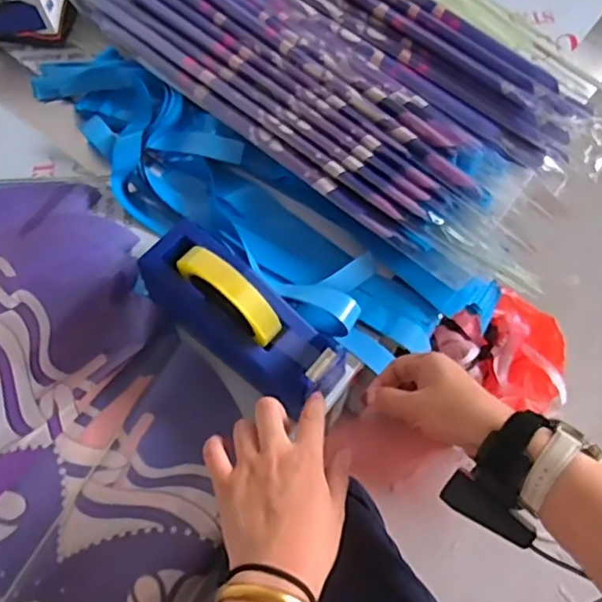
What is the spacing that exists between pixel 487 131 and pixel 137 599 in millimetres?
594

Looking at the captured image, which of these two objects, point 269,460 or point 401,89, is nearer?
point 269,460

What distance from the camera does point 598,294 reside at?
113.7 cm

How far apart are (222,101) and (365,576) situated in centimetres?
50.7

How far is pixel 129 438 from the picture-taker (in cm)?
59.6

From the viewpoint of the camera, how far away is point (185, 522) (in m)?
0.567

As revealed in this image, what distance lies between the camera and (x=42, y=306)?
2.060 ft

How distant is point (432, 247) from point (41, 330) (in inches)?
15.48

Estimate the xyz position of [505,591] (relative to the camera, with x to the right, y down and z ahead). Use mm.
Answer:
(323, 455, 970)

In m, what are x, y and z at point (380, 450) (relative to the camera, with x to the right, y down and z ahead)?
(0.134, 0.248, 1.032)

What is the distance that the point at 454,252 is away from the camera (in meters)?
0.629

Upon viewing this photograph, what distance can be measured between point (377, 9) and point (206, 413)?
0.534 metres

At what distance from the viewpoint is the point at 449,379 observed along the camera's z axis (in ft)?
1.532

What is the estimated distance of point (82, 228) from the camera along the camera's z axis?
67.3 cm

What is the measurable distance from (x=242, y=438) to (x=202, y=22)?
0.521 meters

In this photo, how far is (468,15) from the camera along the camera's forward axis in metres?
0.834

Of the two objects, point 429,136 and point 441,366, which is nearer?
point 441,366

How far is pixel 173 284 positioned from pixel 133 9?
404 mm

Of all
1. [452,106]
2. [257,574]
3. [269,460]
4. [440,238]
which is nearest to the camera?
[257,574]

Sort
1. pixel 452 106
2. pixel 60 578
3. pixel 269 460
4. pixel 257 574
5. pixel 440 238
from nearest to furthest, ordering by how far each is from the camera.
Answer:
pixel 257 574 < pixel 269 460 < pixel 60 578 < pixel 440 238 < pixel 452 106

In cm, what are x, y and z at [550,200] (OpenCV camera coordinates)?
(28.1, -11.3, 66.4)

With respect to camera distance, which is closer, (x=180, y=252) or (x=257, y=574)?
(x=257, y=574)

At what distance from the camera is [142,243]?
67.6cm
